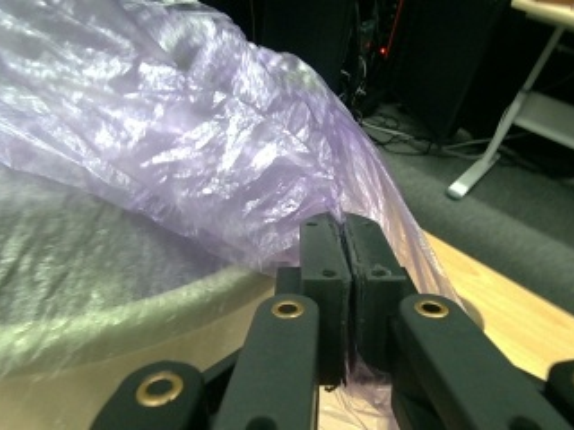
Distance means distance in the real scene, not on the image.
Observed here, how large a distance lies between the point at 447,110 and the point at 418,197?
0.397 metres

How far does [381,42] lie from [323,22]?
550 millimetres

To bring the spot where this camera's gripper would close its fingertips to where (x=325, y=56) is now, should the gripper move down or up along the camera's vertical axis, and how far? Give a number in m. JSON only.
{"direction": "up", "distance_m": 0.621}

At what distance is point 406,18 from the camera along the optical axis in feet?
5.787

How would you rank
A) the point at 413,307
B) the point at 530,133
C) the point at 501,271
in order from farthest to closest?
the point at 530,133 > the point at 501,271 > the point at 413,307

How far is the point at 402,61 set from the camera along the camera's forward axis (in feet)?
6.137

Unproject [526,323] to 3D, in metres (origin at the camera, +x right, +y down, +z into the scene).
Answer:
(0.224, 0.101, 0.353)

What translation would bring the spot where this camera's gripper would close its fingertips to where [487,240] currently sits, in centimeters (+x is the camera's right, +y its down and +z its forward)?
(73.6, 9.1, 131.3)

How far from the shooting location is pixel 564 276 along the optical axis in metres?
1.338

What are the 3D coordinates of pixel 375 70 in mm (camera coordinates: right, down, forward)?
(444, -718, 1920)

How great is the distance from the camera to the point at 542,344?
337 mm

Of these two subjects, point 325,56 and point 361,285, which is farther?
point 325,56

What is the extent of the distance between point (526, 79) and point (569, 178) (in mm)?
578

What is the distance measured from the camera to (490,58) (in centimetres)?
144.9

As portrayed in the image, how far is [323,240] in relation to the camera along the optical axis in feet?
0.312

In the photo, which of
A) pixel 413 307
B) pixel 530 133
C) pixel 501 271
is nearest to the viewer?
pixel 413 307

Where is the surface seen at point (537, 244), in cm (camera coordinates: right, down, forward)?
(95.8, 11.3, 144.6)

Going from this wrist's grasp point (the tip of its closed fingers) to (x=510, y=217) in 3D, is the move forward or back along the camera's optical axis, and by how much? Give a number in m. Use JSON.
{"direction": "forward", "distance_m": 1.437}

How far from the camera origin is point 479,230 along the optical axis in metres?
1.466

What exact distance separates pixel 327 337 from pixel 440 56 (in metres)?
1.782

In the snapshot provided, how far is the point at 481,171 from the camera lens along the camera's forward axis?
1.716 meters

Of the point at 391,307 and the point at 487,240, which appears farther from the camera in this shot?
the point at 487,240

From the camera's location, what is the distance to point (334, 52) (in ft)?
4.868

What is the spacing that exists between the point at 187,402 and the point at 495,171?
2020 mm

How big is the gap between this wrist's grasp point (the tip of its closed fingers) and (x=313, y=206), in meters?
0.022

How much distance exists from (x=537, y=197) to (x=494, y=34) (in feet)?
2.475

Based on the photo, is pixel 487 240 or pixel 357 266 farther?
pixel 487 240
